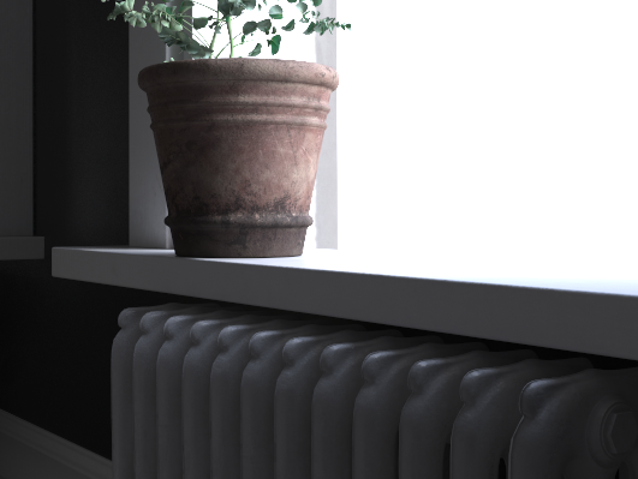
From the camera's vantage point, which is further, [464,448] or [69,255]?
[69,255]

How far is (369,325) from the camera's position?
1.93 meters

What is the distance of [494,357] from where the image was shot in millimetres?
1346

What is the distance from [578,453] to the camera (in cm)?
115

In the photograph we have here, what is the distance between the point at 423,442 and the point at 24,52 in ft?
7.65

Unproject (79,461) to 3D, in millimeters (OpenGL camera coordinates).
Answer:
(-664, -617, -2937)

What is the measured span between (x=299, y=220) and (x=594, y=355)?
591mm

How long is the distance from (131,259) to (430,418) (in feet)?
3.06

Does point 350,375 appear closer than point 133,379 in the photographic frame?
Yes

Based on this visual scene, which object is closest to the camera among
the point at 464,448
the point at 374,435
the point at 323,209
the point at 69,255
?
the point at 464,448

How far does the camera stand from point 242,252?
1859 millimetres

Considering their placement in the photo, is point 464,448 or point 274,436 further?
point 274,436

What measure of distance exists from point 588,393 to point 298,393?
1.46 ft

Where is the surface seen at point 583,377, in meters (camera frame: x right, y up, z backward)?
(0.29, -0.15, -1.18)

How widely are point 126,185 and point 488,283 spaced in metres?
1.60

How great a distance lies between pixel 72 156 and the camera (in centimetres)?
299

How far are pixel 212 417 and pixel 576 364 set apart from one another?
578 millimetres

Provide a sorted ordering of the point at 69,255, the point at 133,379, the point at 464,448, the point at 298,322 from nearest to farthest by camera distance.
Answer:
the point at 464,448
the point at 298,322
the point at 133,379
the point at 69,255

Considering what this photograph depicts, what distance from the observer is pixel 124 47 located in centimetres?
272

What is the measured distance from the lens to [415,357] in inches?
54.3

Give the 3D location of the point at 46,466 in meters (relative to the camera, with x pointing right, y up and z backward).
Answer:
(-0.81, -0.67, -3.13)

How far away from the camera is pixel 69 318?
3.03 meters

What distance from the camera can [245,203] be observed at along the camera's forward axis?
6.05 feet
